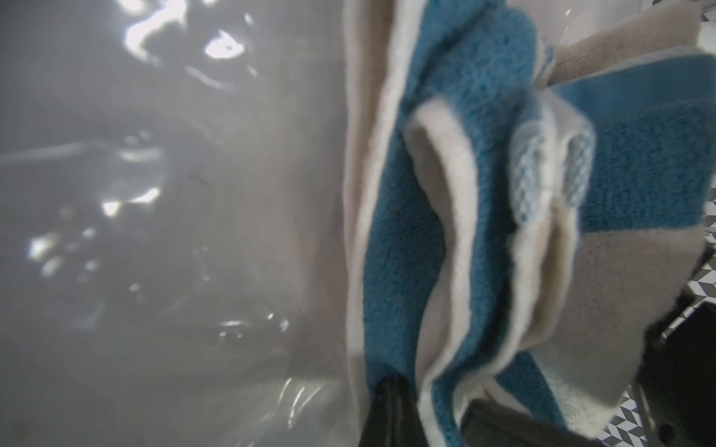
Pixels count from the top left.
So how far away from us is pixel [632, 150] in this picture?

Maybe 8.3 cm.

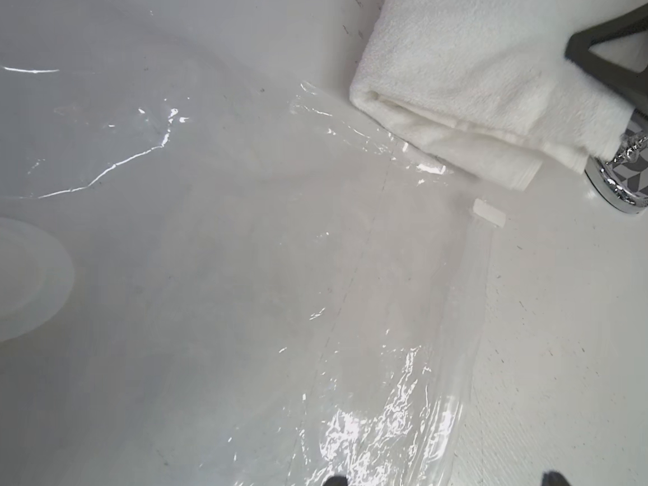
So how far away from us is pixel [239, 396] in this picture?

Maybe 21.9 cm.

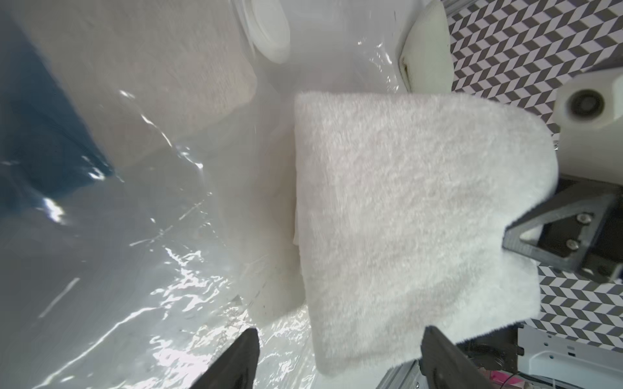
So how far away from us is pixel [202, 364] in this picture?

Maybe 15.3 cm.

